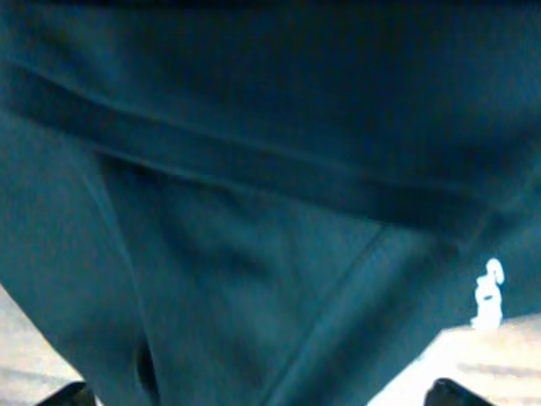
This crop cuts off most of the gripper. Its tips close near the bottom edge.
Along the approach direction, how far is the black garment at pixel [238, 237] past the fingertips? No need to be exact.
7 cm

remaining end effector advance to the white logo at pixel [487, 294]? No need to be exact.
8 cm

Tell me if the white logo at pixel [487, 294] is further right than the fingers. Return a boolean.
True

